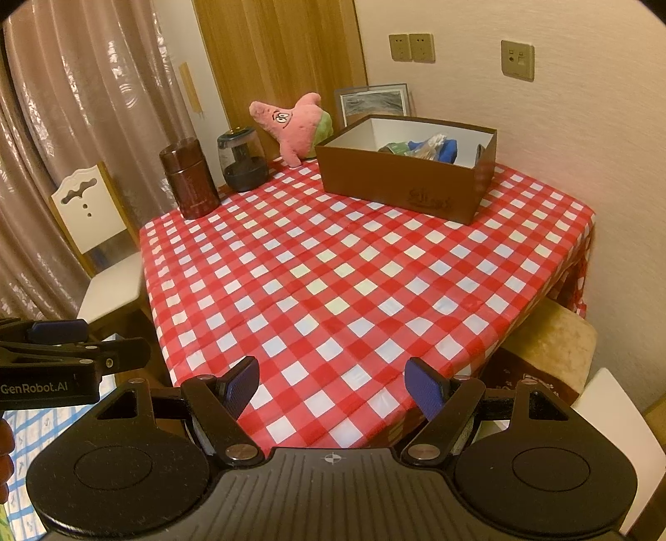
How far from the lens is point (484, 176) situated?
53.6 centimetres

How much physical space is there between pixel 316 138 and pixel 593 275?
823mm

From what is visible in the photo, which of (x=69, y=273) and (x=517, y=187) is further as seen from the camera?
(x=69, y=273)

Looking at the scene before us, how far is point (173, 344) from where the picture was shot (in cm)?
44.8

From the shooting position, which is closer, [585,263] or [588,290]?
[585,263]

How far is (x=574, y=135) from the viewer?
457mm

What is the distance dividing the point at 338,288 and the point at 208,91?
0.78m

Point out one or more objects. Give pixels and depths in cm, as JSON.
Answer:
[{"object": "table", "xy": [541, 233], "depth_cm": 47.9}]

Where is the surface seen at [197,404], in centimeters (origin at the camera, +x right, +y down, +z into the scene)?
(-3.7, 3.2, 7.5)

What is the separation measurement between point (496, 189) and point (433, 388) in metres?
0.65

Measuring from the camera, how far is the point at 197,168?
0.67m

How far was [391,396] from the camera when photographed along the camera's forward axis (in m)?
0.34

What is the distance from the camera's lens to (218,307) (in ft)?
1.62

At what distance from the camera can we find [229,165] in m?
0.74

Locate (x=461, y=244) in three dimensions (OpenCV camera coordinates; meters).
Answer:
(0.220, -0.074, 0.497)

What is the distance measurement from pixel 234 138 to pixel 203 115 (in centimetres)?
47.5

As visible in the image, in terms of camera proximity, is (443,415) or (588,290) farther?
(588,290)

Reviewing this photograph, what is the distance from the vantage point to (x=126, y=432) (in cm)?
5.5
